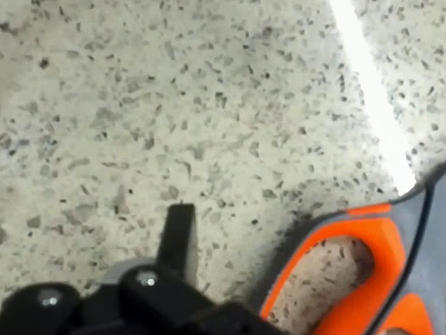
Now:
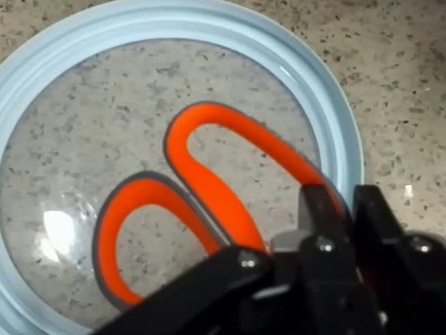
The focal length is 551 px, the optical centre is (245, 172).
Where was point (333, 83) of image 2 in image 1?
out of view
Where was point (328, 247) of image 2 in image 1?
on the gripper
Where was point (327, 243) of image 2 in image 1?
on the gripper
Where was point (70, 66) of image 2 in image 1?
out of view
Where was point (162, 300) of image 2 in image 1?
on the gripper
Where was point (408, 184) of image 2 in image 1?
out of view
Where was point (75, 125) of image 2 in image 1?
out of view
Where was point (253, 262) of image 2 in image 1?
on the gripper
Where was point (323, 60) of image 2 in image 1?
out of view
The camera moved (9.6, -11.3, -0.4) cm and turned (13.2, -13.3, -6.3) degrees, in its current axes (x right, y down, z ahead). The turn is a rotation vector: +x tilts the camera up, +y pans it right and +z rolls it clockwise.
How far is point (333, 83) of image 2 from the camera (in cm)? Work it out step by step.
Match in image 1: out of view, so can't triangulate
Depth by eye ≈ 27.2 cm
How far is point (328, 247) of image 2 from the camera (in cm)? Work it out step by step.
Match in image 1: it moves with the camera, so can't triangulate
Depth by eye ≈ 12.8 cm
